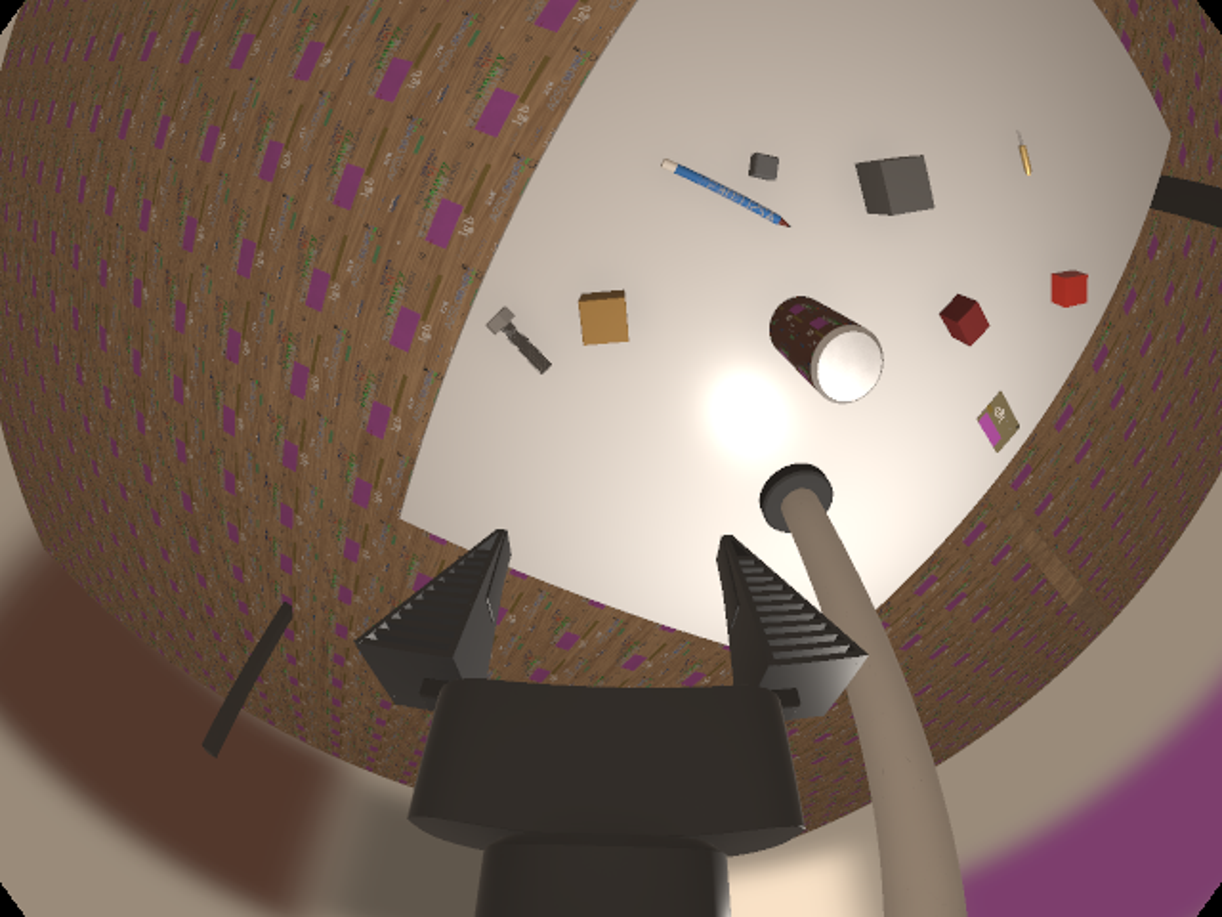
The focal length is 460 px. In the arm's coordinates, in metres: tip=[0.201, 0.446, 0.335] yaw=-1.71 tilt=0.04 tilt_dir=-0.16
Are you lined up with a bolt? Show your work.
Bolt: pixel (518, 339)
Where the gripper would land: (618, 338)
Error right in the picture ≈ -0.096 m
Error up in the picture ≈ -0.008 m
Picture right, in the arm's axes = (cos(yaw), sin(yaw)) = (cos(-1.71), sin(-1.71)) = (-0.139, -0.990)
Picture up, in the arm's axes = (-sin(yaw), cos(yaw)) = (0.990, -0.139)
Move = error right × picture right + error up × picture up = -0.096 × (-0.139, -0.990) + (-0.008) × (0.990, -0.139) = (0.005, 0.096) m
Goal = tip + move = (0.201, 0.446) + (0.005, 0.096) = (0.206, 0.542) m
Length of the move = √(0.005² + 0.096²) = 0.096 m
Lined up (within 0.02 m)? 0.096 ≥ 0.02, so no
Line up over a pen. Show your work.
Pen: pixel (722, 191)
Where the gripper would land: (618, 338)
Error right in the picture ≈ 0.090 m
Error up in the picture ≈ 0.137 m
Picture right, in the arm's axes = (cos(yaw), sin(yaw)) = (cos(-1.71), sin(-1.71)) = (-0.139, -0.990)
Picture up, in the arm's axes = (-sin(yaw), cos(yaw)) = (0.990, -0.139)
Move = error right × picture right + error up × picture up = 0.090 × (-0.139, -0.990) + 0.137 × (0.990, -0.139) = (0.123, -0.108) m
Goal = tip + move = (0.201, 0.446) + (0.123, -0.108) = (0.324, 0.338) m
Length of the move = √(0.123² + (-0.108)²) = 0.164 m
Lined up before the move (within 0.02 m)? 0.164 ≥ 0.02, so no
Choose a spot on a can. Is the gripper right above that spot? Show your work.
Can: pixel (827, 348)
Where the gripper would land: (618, 338)
Error right in the picture ≈ 0.157 m
Error up in the picture ≈ 0.025 m (measured in the arm's xy plane; from this camera angle, the point appears below the landing spot)
Picture right, in the arm's axes = (cos(yaw), sin(yaw)) = (cos(-1.71), sin(-1.71)) = (-0.139, -0.990)
Picture up, in the arm's axes = (-sin(yaw), cos(yaw)) = (0.990, -0.139)
Move = error right × picture right + error up × picture up = 0.157 × (-0.139, -0.990) + 0.025 × (0.990, -0.139) = (0.003, -0.159) m
Goal = tip + move = (0.201, 0.446) + (0.003, -0.159) = (0.204, 0.287) m
Length of the move = √(0.003² + (-0.159)²) = 0.159 m
Lined up (within 0.02 m)? 0.159 ≥ 0.02, so no
